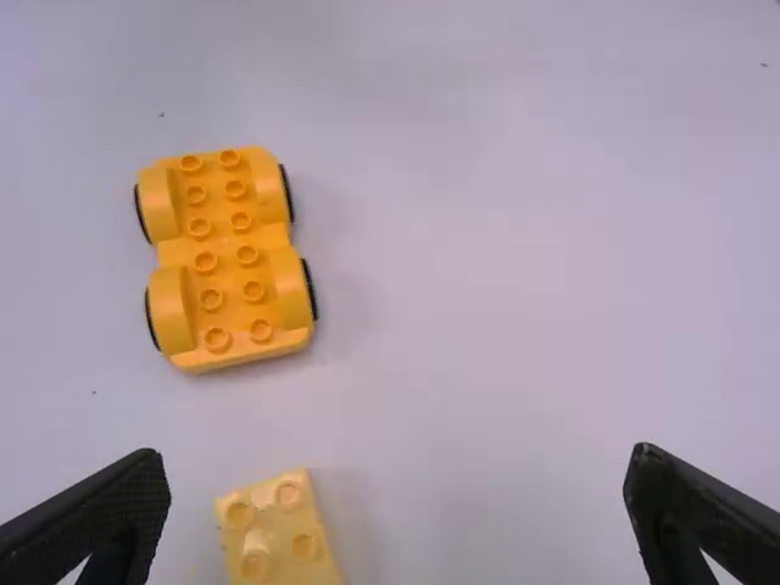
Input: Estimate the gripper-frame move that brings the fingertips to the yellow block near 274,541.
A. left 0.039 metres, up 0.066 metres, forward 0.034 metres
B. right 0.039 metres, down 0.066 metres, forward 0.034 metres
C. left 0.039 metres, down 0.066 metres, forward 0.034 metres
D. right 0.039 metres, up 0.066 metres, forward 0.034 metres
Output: C.
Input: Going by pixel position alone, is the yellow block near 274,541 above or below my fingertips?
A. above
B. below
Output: B.
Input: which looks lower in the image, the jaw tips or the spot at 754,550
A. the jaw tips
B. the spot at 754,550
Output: B.
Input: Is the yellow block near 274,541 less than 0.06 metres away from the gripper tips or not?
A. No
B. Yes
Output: A.
